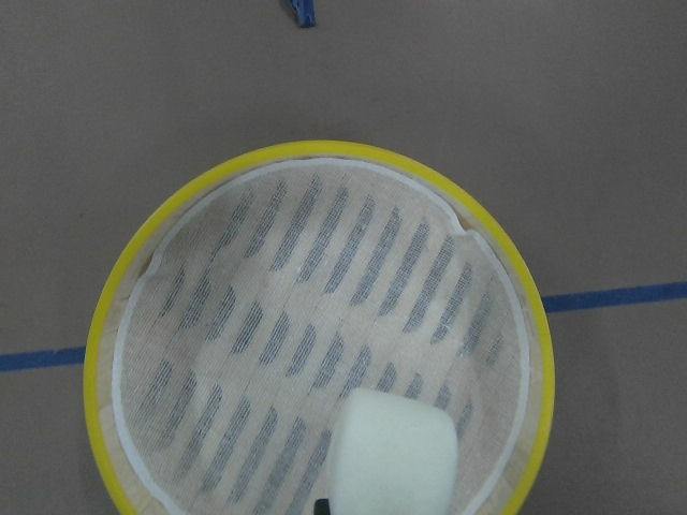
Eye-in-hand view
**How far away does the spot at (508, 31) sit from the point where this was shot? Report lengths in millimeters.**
294 mm

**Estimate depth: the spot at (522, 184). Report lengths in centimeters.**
29.4 cm

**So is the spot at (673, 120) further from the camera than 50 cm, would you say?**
no

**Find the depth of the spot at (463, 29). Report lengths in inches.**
11.6 in

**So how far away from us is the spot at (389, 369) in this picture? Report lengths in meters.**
0.270 m

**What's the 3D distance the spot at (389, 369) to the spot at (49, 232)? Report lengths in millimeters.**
213 mm

